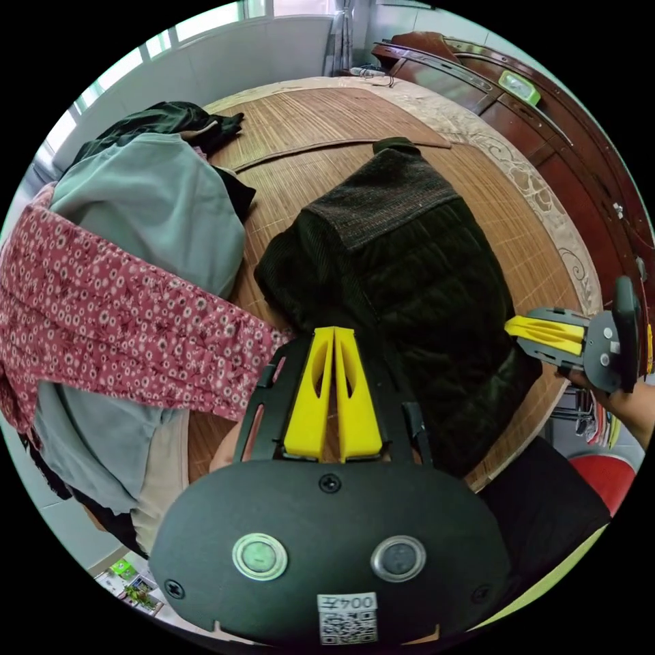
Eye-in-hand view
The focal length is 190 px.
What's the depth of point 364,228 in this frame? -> 0.185 m.
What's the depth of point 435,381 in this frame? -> 0.166 m.
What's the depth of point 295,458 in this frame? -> 0.060 m.
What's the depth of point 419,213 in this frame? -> 0.180 m.
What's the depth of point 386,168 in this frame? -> 0.188 m.
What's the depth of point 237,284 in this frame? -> 0.241 m.
